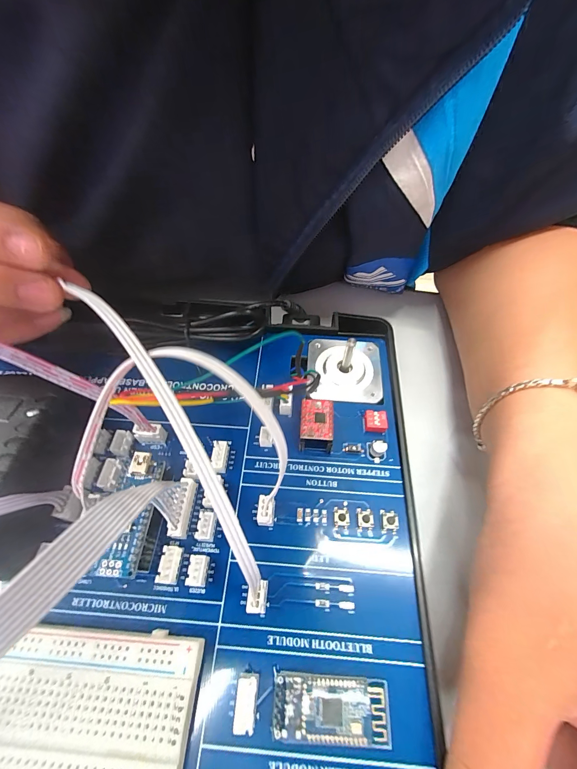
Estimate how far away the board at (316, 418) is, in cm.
15.5
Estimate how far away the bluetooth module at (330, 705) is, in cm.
10.4
